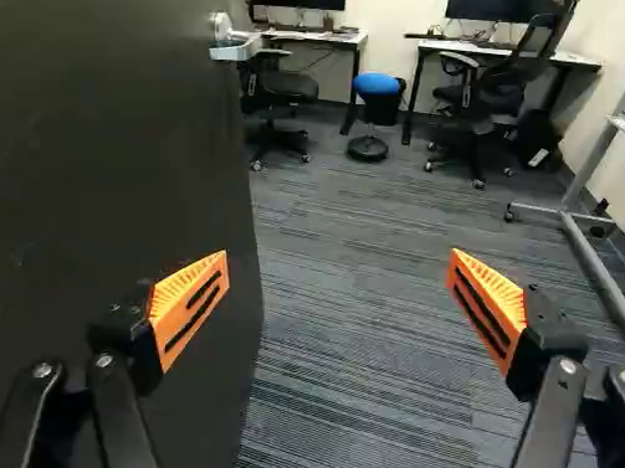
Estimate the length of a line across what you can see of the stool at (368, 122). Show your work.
Real size ≈ 61.6 cm
Opposite edges: (359, 159), (382, 73)
Size in pixels = √((382 - 359)² + (159 - 73)²) = 89 px
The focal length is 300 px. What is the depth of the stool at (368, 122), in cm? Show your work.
Depth = focal length × real size / size in pixels = 300 × 61.6 / 89 = 207.6 cm
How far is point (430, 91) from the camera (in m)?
2.846
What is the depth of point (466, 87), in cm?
183.9
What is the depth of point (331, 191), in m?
1.912
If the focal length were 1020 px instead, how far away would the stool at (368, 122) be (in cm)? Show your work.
Depth = focal length × real size / size in pixels = 1020 × 61.6 / 89 = 706.0 cm
